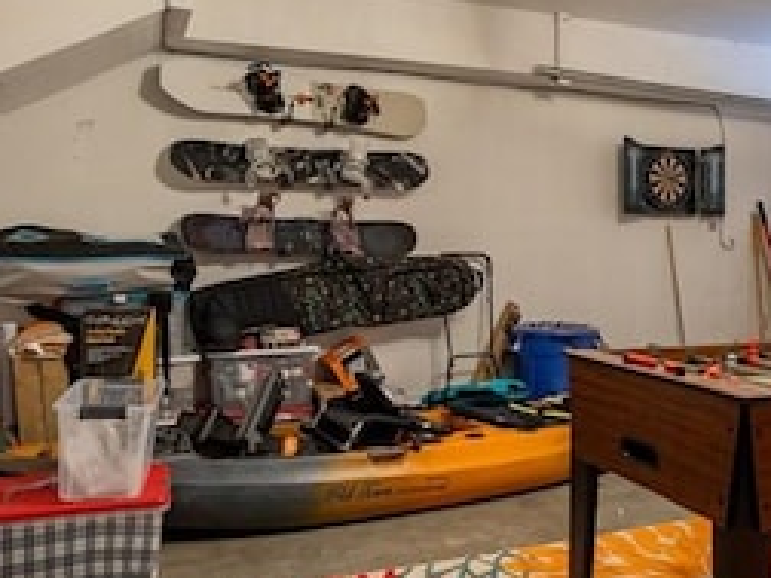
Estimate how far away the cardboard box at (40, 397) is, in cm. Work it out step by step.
Opposite edges: (40, 357), (39, 447)
Real span ≈ 41.7 cm
Span in pixels = √((40 - 39)² + (447 - 357)²) = 90 px
Focal length ≈ 730 px
Distance from the camera = focal length × real span / span in pixels = 730 × 41.7 / 90 = 338.2 cm
